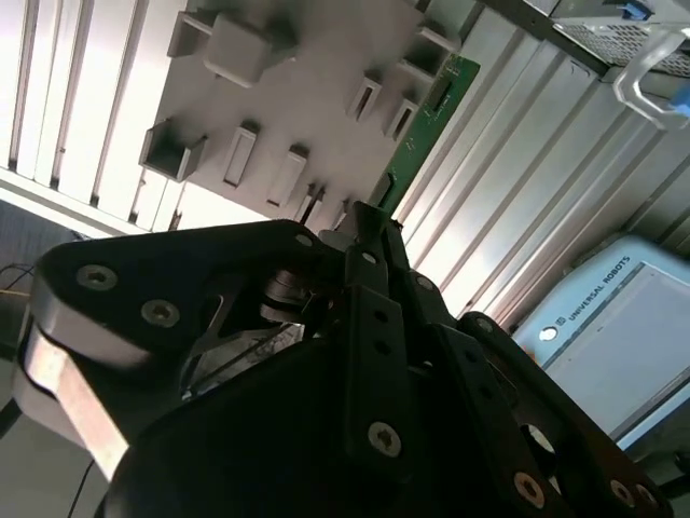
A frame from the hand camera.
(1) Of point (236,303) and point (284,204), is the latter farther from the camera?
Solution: Yes
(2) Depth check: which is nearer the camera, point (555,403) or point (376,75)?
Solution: Point (555,403)
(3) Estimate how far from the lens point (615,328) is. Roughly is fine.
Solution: 0.44 metres
